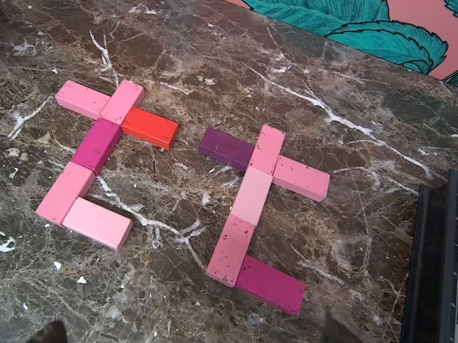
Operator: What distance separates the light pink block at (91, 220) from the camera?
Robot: 24.8 centimetres or so.
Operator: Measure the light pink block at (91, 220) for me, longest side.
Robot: I'd guess 6.4 centimetres.
